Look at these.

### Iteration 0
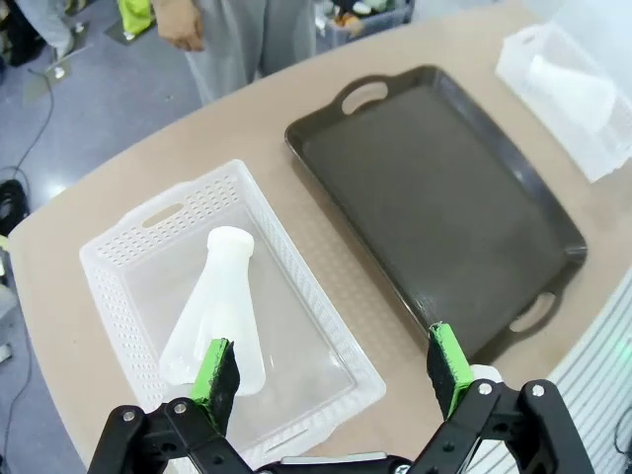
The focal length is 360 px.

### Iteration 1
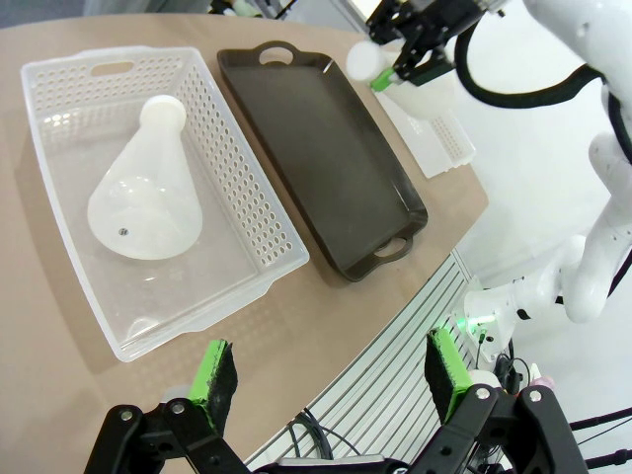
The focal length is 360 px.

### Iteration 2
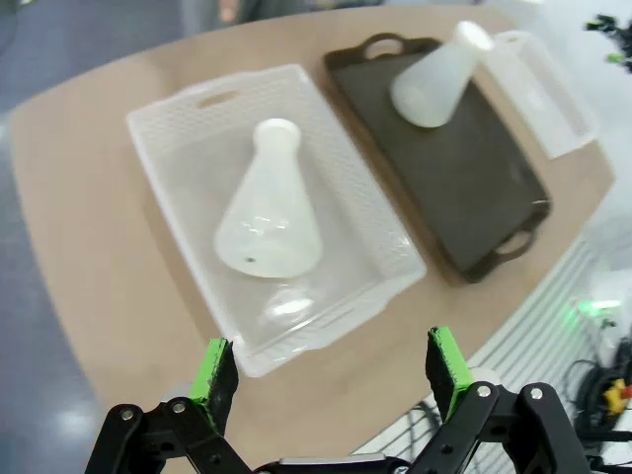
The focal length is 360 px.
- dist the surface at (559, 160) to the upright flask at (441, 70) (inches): 16
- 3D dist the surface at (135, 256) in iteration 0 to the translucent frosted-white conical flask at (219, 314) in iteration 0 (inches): 6
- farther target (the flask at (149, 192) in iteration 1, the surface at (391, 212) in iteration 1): surface at (391, 212) in iteration 1
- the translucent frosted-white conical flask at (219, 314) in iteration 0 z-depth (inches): 13
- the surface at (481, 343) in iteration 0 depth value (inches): 15
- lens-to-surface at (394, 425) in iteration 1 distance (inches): 25
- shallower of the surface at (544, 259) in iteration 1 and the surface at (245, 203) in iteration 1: surface at (245, 203) in iteration 1
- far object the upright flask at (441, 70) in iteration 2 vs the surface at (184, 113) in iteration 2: upright flask at (441, 70) in iteration 2
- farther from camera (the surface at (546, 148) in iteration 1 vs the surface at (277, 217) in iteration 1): surface at (546, 148) in iteration 1
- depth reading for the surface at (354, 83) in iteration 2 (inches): 20
